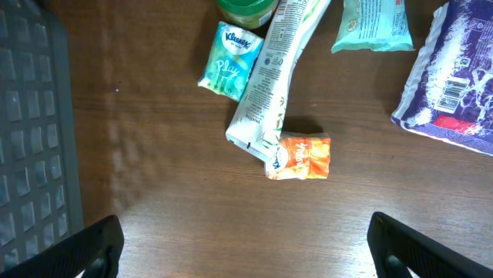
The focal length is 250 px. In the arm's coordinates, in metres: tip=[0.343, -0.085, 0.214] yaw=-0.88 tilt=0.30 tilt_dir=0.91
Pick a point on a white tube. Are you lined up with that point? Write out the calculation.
White tube: pixel (256, 126)
Where the gripper would land: (258, 143)
Offset right in the picture ≈ -0.003 m
Offset up in the picture ≈ 0.018 m
Picture right, in the arm's axes = (cos(yaw), sin(yaw)) = (cos(-0.88), sin(-0.88)) = (0.637, -0.771)
Picture up, in the arm's axes = (-sin(yaw), cos(yaw)) = (0.771, 0.637)
Move = offset right * picture right + offset up * picture up = -0.003 * (0.637, -0.771) + 0.018 * (0.771, 0.637) = (0.012, 0.014) m
New position = tip + move = (0.343, -0.085) + (0.012, 0.014) = (0.355, -0.071) m
Length of the move = sqrt(0.012^2 + 0.014^2) = 0.018 m
Lined up (within 0.02 m)? 0.018 < 0.02, so yes
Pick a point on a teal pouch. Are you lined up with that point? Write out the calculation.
Teal pouch: pixel (373, 29)
Where the gripper would land: (258, 143)
Offset right in the picture ≈ 0.112 m
Offset up in the picture ≈ 0.116 m
Picture right, in the arm's axes = (cos(yaw), sin(yaw)) = (cos(-0.88), sin(-0.88)) = (0.637, -0.771)
Picture up, in the arm's axes = (-sin(yaw), cos(yaw)) = (0.771, 0.637)
Move = offset right * picture right + offset up * picture up = 0.112 * (0.637, -0.771) + 0.116 * (0.771, 0.637) = (0.161, -0.012) m
New position = tip + move = (0.343, -0.085) + (0.161, -0.012) = (0.504, -0.097) m
Length of the move = sqrt(0.161^2 + (-0.012)^2) = 0.161 m
Lined up (within 0.02 m)? 0.161 >= 0.02, so no
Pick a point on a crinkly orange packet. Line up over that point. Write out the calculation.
Crinkly orange packet: pixel (300, 162)
Where the gripper would land: (258, 143)
Offset right in the picture ≈ 0.050 m
Offset up in the picture ≈ -0.024 m
Picture right, in the arm's axes = (cos(yaw), sin(yaw)) = (cos(-0.88), sin(-0.88)) = (0.637, -0.771)
Picture up, in the arm's axes = (-sin(yaw), cos(yaw)) = (0.771, 0.637)
Move = offset right * picture right + offset up * picture up = 0.050 * (0.637, -0.771) + (-0.024) * (0.771, 0.637) = (0.013, -0.054) m
New position = tip + move = (0.343, -0.085) + (0.013, -0.054) = (0.356, -0.139) m
Length of the move = sqrt(0.013^2 + (-0.054)^2) = 0.056 m
Lined up before the move (within 0.02 m)? 0.056 >= 0.02, so no
